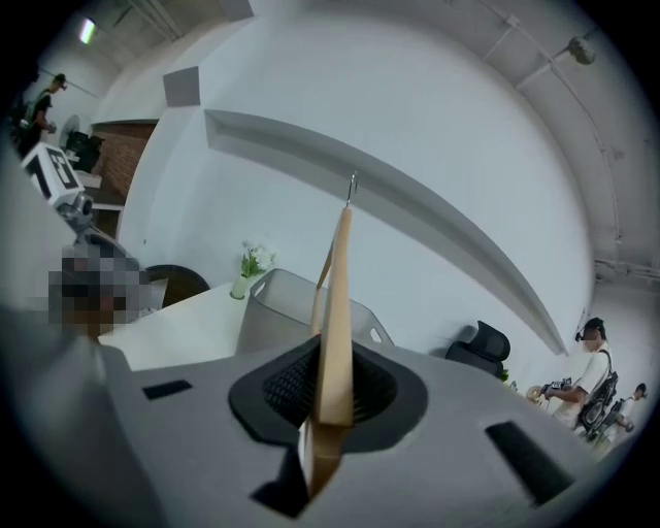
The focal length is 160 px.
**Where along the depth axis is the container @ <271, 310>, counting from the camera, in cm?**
27.1 cm

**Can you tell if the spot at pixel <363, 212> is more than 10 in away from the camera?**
yes

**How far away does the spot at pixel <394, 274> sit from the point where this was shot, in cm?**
70.0 cm

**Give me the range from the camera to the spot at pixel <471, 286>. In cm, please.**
70.6 cm

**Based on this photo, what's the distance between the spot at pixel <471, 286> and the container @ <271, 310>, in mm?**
1020 mm

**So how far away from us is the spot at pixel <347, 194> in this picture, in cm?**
66.9 cm

